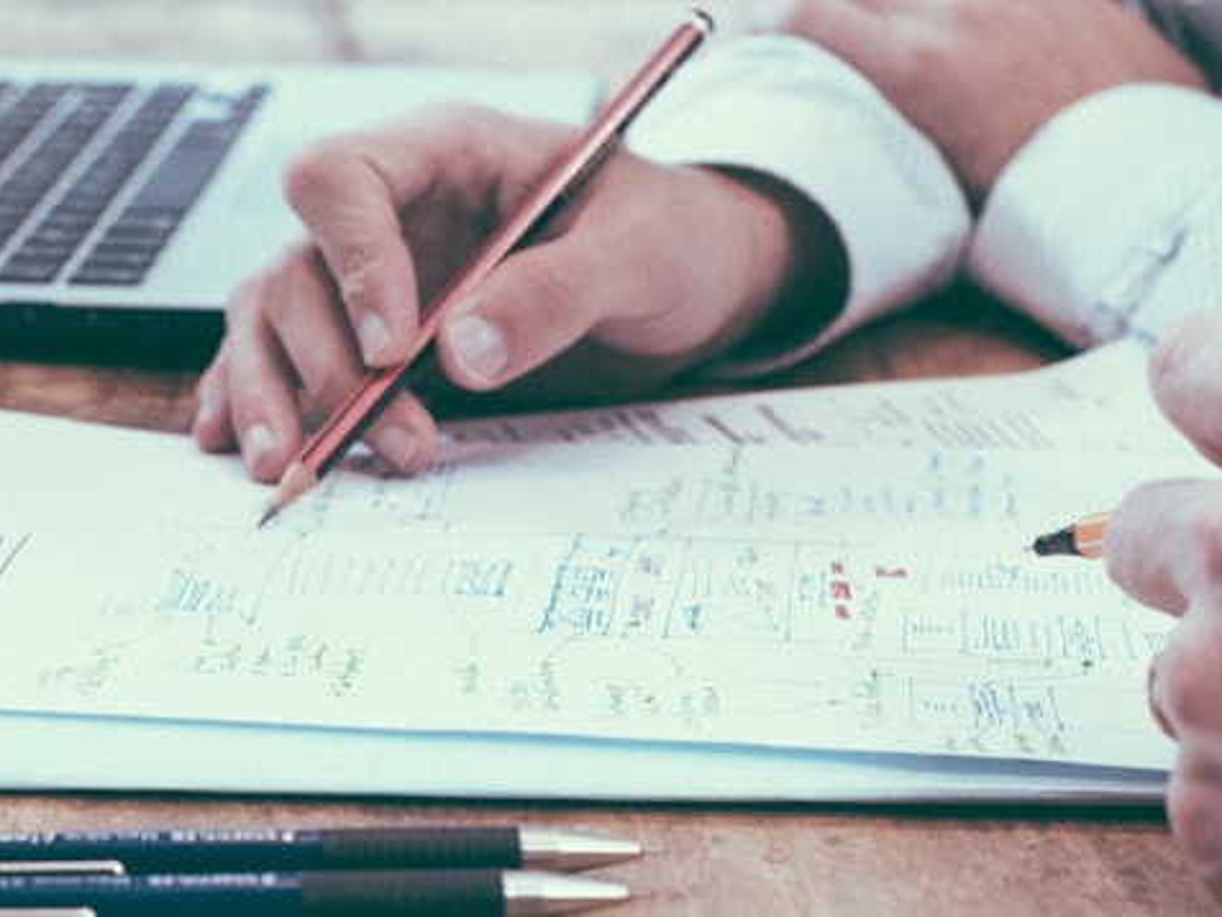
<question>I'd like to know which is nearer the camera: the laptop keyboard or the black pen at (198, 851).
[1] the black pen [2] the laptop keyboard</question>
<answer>[1]</answer>
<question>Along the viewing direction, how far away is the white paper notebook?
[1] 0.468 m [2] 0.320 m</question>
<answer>[1]</answer>
